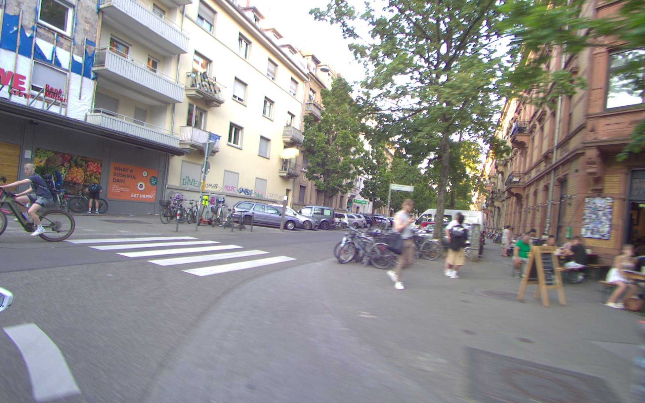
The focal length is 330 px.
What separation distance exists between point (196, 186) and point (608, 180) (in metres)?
20.9

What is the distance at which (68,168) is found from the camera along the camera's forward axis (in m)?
14.5

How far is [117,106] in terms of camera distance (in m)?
17.7

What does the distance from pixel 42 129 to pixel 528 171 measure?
26726 millimetres

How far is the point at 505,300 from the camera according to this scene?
679 centimetres

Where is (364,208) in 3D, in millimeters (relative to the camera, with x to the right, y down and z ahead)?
(7117, -329, 58545)

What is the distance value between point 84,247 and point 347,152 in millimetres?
26092

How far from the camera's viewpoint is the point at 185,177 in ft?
68.1

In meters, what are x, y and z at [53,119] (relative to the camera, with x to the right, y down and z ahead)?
(-10.09, -3.27, 12.35)

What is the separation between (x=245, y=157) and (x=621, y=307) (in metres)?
23.6

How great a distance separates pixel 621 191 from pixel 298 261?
11107 millimetres

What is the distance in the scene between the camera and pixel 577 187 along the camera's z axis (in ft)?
40.6

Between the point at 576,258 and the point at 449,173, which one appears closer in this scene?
the point at 576,258

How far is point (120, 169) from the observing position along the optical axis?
16702 mm

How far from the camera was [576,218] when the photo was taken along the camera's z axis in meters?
12.2

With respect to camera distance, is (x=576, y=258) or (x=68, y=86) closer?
(x=576, y=258)

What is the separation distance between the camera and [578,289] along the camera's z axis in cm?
880

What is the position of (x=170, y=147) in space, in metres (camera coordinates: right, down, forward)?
(-7.86, -3.10, 17.00)

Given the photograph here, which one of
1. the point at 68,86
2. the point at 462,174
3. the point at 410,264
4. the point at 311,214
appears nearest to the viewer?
the point at 410,264

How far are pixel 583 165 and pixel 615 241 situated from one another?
280 cm

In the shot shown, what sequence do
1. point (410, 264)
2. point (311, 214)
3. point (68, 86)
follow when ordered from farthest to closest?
point (311, 214) → point (68, 86) → point (410, 264)

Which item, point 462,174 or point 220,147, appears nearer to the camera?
point 462,174

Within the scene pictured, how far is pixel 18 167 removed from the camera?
1294cm
